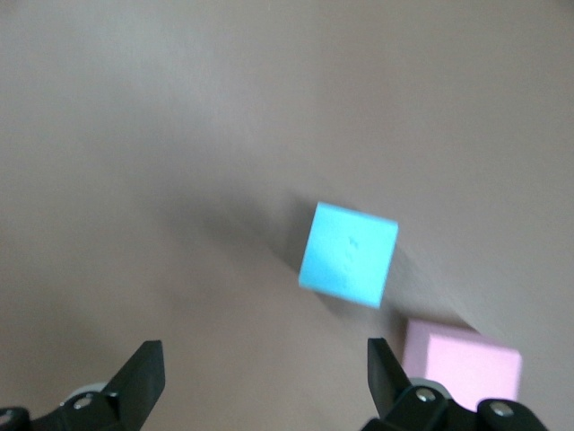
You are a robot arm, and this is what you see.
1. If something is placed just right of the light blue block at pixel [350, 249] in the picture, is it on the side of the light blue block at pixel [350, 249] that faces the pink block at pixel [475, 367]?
yes
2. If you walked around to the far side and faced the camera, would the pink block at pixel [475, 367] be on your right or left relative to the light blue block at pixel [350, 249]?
left
